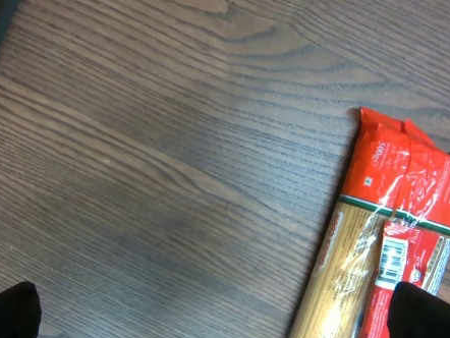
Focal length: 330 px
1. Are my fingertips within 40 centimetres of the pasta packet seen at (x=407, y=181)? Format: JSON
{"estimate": true}
